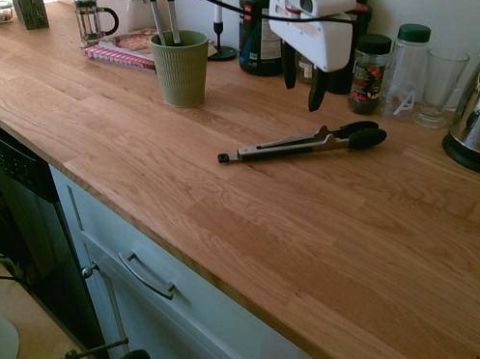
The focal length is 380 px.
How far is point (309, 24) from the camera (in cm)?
55.2
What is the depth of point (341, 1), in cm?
50.0
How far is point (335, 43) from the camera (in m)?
0.52
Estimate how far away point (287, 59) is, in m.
0.67
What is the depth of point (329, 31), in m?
0.51
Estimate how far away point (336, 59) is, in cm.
53.0
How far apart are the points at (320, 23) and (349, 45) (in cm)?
5.5
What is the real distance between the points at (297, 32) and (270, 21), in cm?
10.1
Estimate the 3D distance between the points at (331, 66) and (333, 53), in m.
0.02
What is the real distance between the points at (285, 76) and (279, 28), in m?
0.09
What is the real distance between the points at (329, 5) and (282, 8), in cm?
13.9
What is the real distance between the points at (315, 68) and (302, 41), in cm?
4.6
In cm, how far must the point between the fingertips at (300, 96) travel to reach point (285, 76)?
4.9
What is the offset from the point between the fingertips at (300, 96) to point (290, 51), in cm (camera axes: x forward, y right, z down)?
-1.1, -2.0, -7.8
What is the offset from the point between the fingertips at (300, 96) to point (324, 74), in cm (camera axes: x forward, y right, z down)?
-8.4, 2.2, -2.6
